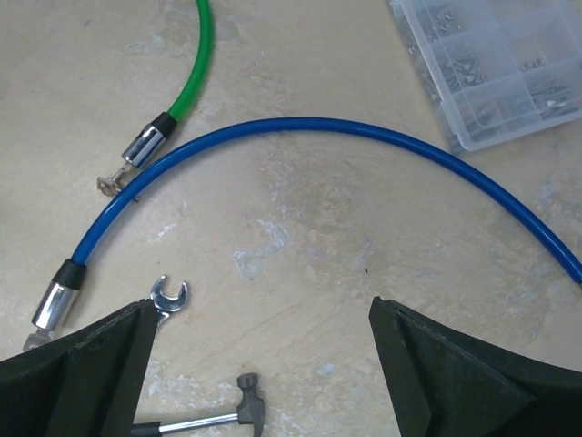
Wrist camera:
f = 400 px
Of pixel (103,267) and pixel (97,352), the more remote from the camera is pixel (103,267).
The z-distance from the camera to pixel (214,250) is 357mm.
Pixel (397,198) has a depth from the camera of 369mm.
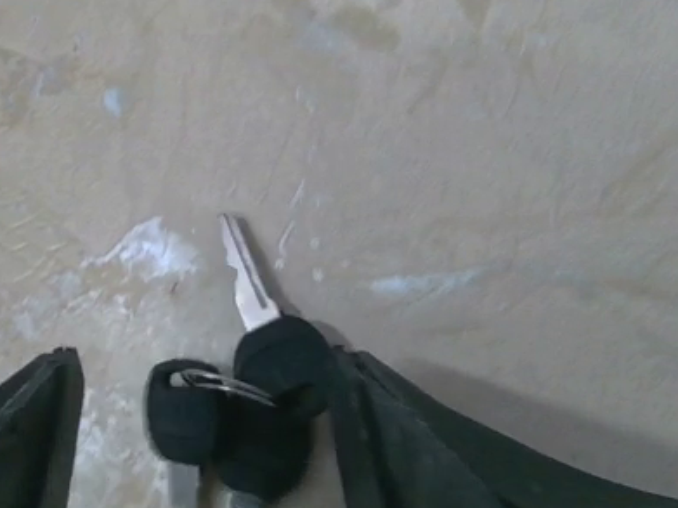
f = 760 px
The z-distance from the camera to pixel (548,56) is 174mm.
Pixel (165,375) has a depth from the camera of 174mm.
